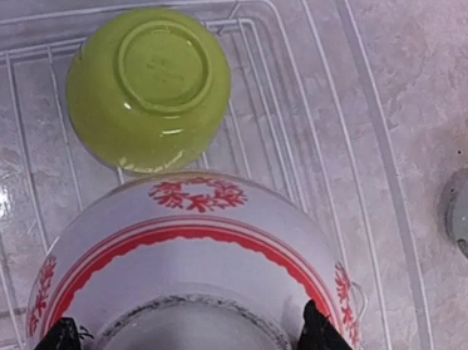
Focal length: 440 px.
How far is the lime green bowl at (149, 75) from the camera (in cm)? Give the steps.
Actual span ≈ 9.7 cm
Edge pixels: (79, 52), (218, 127)
Span in pixels = sqrt((218 - 79)^2 + (127 - 52)^2) = 158 px
Distance from the camera = focal length * actual span / span in pixels = 440 * 9.7 / 158 = 27.0 cm
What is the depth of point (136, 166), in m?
0.279
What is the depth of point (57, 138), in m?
0.303
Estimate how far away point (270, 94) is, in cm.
36.8
